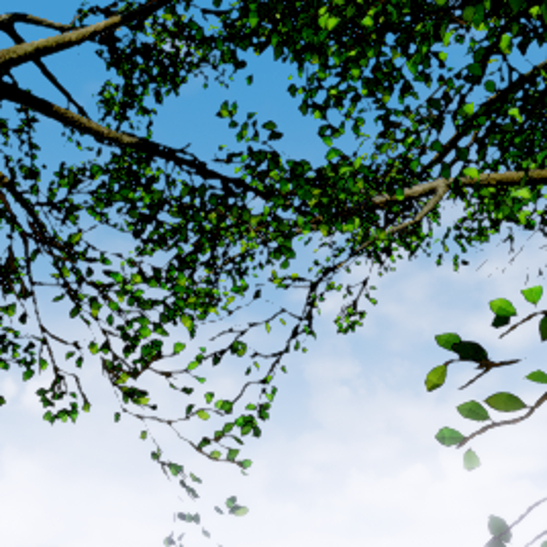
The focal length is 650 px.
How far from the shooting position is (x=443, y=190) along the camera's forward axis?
731 inches

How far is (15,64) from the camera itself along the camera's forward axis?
9.57 meters

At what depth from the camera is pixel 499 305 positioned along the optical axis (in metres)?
3.84

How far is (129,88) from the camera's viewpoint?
2255cm

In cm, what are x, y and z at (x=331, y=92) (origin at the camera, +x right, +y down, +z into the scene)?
(88, -286, 1158)

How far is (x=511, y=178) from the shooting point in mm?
18121

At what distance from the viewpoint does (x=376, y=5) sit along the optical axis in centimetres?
701

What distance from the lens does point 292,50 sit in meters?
8.17

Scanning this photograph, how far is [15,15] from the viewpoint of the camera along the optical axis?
1692 centimetres

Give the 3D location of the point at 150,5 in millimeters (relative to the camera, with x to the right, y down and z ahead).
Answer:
(-1775, -3592, 9633)

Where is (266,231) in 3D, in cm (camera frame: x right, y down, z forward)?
(-35, -116, 2170)

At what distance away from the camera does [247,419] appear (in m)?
12.6
